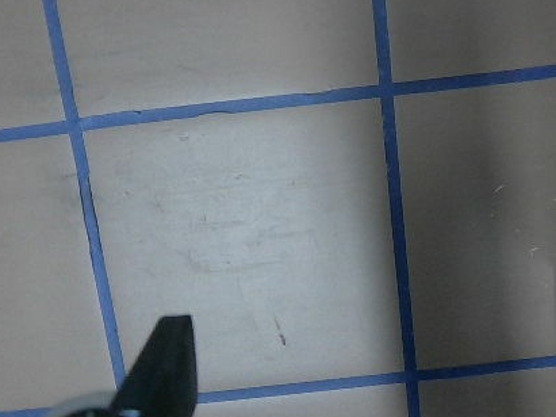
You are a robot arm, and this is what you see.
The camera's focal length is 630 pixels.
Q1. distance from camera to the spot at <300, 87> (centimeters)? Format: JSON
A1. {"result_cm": 47.6}

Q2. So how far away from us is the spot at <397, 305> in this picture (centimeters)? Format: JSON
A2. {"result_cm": 51.3}

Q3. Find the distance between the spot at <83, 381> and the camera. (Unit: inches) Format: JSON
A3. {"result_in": 21.8}

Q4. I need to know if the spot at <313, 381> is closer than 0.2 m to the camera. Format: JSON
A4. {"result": false}

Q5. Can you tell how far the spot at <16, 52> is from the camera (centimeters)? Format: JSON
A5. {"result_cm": 48.9}

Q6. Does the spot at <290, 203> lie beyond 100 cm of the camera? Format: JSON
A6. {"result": false}

